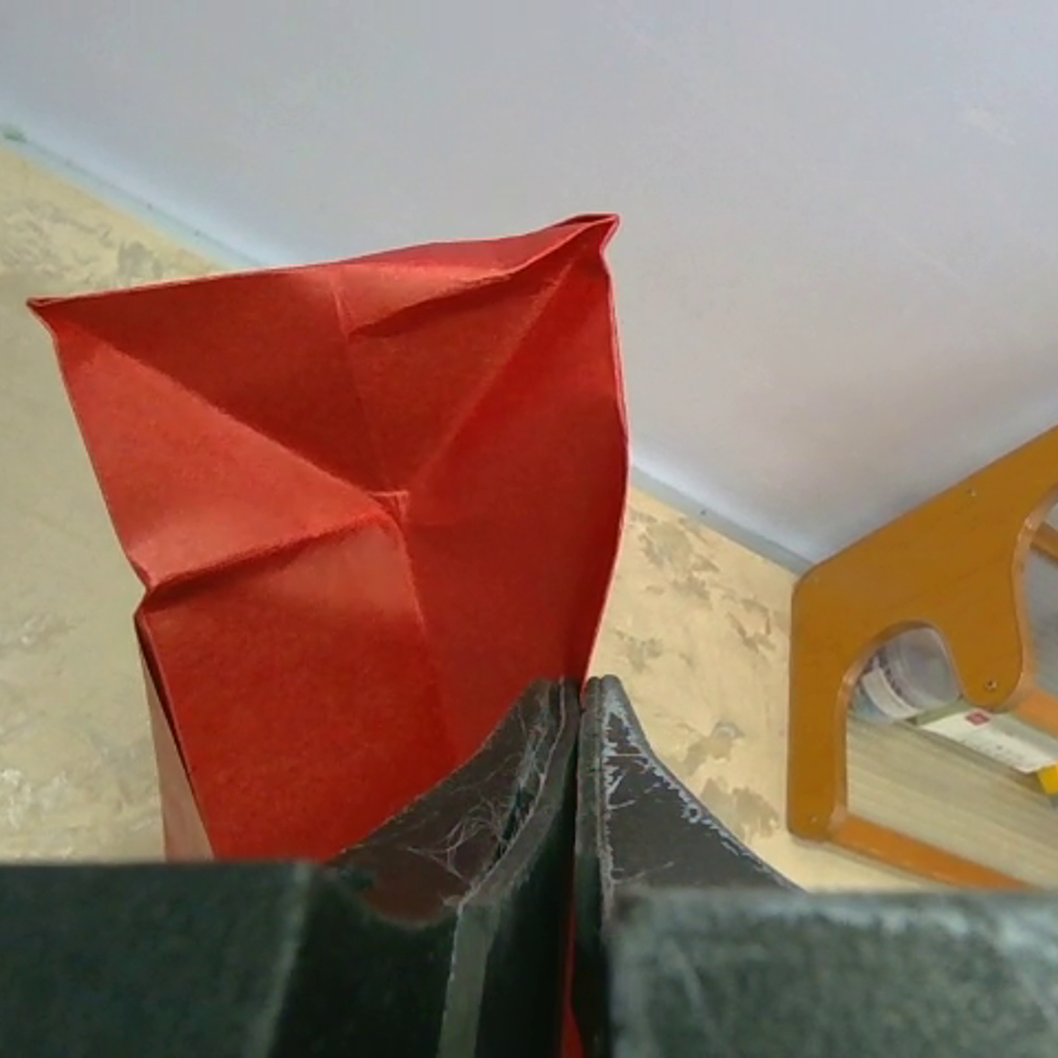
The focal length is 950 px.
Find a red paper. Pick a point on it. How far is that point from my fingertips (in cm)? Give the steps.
Where the fingertips would meet: at (581, 692), depth ≈ 14.8 cm
Red paper: at (351, 419), depth ≈ 14.7 cm
Ahead = object depth - fingertip depth = 14.7 - 14.8 = -0.1 cm
Right of the fingertips ≈ -3.6 cm
Down from the fingertips ≈ -4.2 cm
Straight-line distance = sqrt(ahead^2 + right^2 + down^2) = sqrt((-0.1)^2 + (-3.6)^2 + (-4.2)^2) = 5.5 cm
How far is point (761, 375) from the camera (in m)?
0.567
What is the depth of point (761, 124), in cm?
43.8
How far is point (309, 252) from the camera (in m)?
0.537
